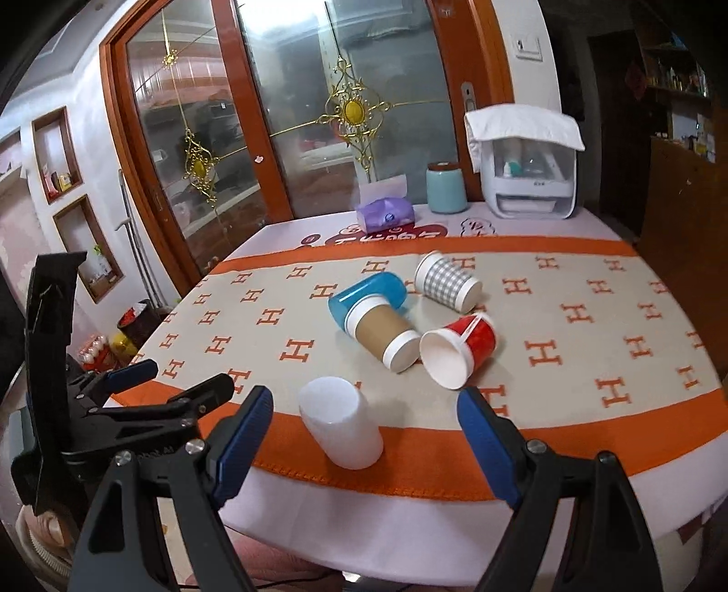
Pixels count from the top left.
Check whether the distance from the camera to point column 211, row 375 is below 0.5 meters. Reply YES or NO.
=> YES
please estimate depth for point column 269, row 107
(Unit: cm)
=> Looks like 70.6 centimeters.
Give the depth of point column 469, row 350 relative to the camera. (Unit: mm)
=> About 272 millimeters.
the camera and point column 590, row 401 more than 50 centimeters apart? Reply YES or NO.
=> NO
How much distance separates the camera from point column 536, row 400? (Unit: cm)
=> Maybe 26.1 centimeters.
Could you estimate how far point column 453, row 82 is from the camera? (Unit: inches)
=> About 22.3 inches.
